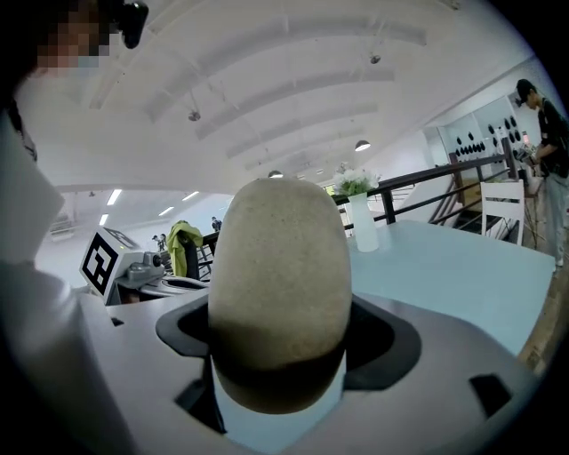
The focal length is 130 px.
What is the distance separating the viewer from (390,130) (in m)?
2.89

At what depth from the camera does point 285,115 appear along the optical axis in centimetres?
301.4

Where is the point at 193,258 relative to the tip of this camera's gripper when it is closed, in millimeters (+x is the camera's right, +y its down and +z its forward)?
(-657, 190, 741)

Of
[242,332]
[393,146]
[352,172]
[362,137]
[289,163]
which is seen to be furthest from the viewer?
[289,163]

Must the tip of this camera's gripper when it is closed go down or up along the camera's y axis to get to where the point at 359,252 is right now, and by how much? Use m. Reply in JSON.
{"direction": "down", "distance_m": 0.064}

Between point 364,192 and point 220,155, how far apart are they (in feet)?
14.48

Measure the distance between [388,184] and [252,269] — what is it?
3.243ft

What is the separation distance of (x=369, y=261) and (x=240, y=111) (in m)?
3.73

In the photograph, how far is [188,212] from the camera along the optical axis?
202.75 inches

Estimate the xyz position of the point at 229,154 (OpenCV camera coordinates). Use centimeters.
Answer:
(-182.5, -233.7, 395.9)

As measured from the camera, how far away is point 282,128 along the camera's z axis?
3496 mm

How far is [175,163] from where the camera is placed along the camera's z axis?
2259 millimetres

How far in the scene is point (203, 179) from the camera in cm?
314.4

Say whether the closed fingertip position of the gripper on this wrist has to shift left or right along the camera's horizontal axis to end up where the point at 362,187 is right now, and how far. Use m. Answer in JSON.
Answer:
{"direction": "right", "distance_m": 0.284}

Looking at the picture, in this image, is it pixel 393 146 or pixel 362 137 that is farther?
pixel 362 137

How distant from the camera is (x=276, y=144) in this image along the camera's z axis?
13.618 feet

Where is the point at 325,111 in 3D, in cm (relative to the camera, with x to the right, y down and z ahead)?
(114.1, -316.7, 300.4)

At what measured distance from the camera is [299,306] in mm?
75

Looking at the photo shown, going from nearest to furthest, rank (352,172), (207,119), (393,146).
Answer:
(352,172) < (207,119) < (393,146)

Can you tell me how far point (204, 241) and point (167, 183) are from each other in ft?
7.31

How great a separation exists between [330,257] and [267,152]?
16.801ft

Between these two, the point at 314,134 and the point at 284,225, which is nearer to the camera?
the point at 284,225

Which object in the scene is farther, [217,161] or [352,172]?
[217,161]

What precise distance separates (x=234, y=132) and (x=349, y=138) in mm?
3974

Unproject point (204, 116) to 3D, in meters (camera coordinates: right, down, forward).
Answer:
(-1.782, -2.378, 2.206)

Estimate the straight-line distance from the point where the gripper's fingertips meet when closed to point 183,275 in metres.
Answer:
1.08

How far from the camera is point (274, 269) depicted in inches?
3.12
